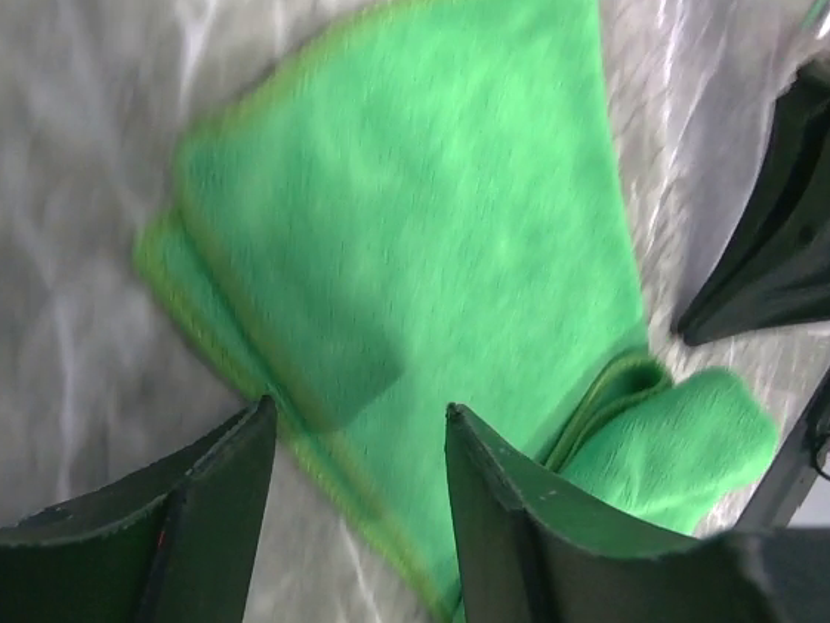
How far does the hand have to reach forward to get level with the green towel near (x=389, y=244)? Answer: 0.047 m
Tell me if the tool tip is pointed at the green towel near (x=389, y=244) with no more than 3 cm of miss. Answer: Yep
